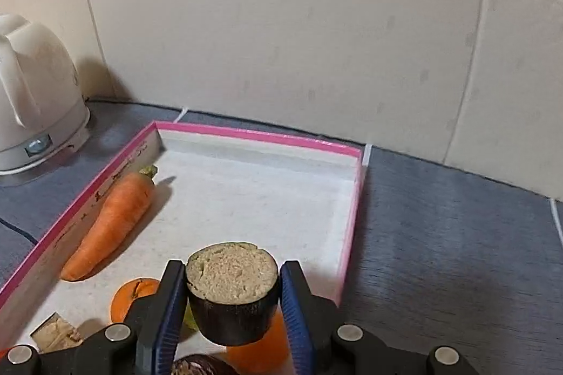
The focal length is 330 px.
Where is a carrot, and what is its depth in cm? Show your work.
Pixel: (127, 202)
Endpoints: (97, 215), (127, 235)
Size in pixels = sqrt((127 - 97)**2 + (235 - 215)**2) = 36 px
Physical size ~ 2.5 cm
Depth = focal length * physical size / size in pixels = 330 * 2.5 / 36 = 22.9 cm
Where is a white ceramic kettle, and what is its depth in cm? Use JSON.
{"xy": [22, 109], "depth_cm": 23.3}
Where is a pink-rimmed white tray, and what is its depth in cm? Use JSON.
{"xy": [286, 195], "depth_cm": 25.2}
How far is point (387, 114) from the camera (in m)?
0.258
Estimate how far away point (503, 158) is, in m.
0.219
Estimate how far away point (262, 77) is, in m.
0.298
